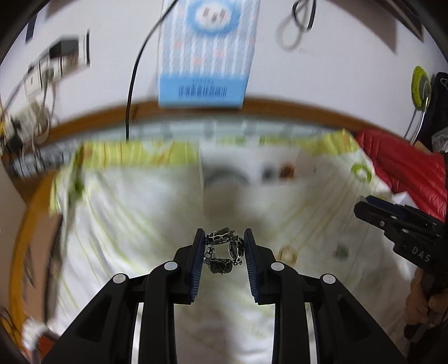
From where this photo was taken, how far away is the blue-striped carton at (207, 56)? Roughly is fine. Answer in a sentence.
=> The camera sees the blue-striped carton at (207, 56) at a depth of 20 cm.
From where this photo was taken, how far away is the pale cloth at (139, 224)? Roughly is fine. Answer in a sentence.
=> The camera sees the pale cloth at (139, 224) at a depth of 20 cm.
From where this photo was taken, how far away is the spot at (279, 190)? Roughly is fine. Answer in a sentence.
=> The camera sees the spot at (279, 190) at a depth of 23 cm.
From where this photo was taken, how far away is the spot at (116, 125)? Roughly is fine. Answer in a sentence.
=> The camera sees the spot at (116, 125) at a depth of 31 cm.
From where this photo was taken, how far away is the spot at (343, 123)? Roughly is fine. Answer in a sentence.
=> The camera sees the spot at (343, 123) at a depth of 35 cm.
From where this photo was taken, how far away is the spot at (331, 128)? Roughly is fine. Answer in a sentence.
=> The camera sees the spot at (331, 128) at a depth of 38 cm.
